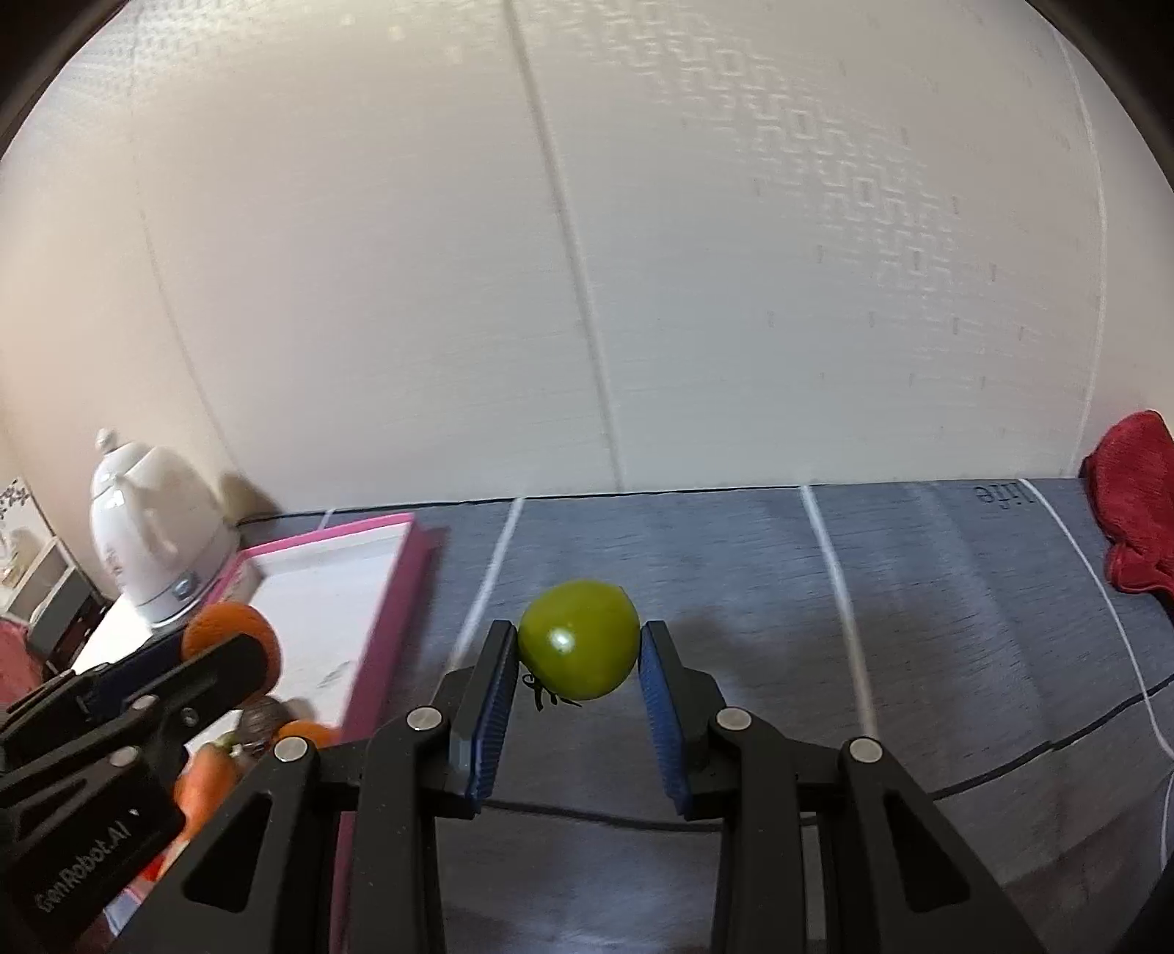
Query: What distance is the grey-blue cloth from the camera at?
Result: approx. 13.4 centimetres
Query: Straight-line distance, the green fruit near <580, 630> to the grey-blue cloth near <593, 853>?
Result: approx. 10.4 centimetres
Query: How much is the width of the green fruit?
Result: approx. 3.0 centimetres
